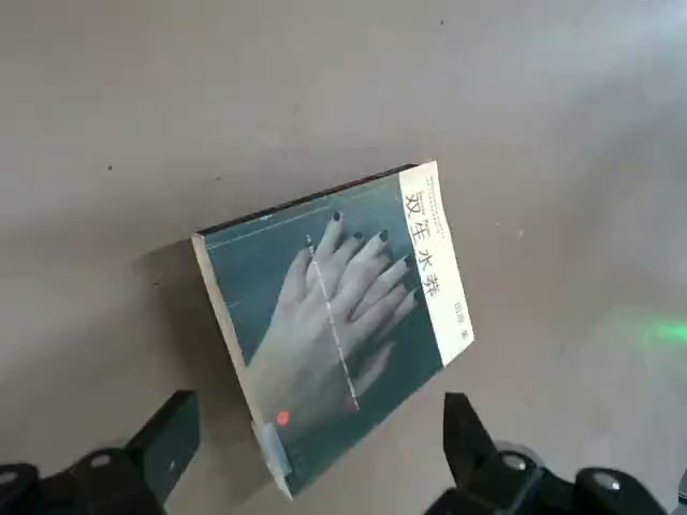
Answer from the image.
Measured from the camera, the book at pixel (x=334, y=323) is 10.5 in away.
By my estimate, the spot at pixel (x=246, y=160) is 10.2 in from the camera.
Comparing the spot at pixel (x=415, y=365) and the spot at pixel (x=608, y=155), the more distant object is the spot at pixel (x=608, y=155).
